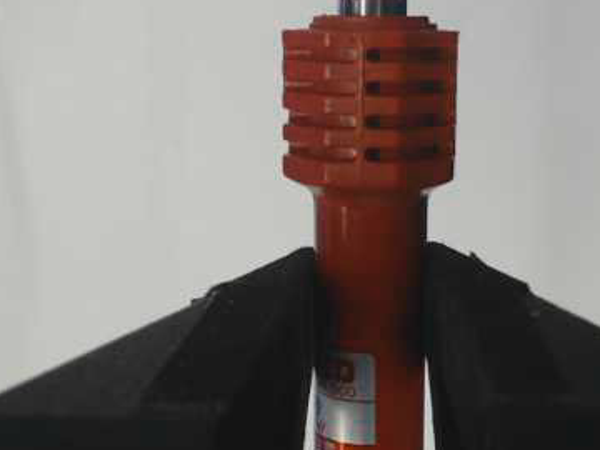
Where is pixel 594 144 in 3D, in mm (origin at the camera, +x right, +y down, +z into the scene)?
(90, -25, 327)

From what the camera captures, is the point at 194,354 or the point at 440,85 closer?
the point at 194,354

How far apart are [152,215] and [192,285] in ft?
0.09

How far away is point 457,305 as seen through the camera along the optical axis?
121 mm

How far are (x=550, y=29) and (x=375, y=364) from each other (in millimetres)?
184

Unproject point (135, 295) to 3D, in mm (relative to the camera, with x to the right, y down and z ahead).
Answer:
(-50, 22, 337)

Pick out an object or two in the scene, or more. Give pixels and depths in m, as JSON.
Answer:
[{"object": "soldering iron", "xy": [369, 125], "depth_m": 0.145}]

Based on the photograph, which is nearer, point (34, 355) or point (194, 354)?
point (194, 354)

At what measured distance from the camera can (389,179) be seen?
5.71 inches

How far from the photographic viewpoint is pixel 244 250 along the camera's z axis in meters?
0.33

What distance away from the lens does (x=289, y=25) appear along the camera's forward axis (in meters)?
0.30

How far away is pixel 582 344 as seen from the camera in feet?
0.34

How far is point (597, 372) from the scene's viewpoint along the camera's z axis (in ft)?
0.31

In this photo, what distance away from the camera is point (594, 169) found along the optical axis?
33.1 centimetres

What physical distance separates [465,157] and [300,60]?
0.18 meters

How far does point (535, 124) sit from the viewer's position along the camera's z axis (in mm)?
323
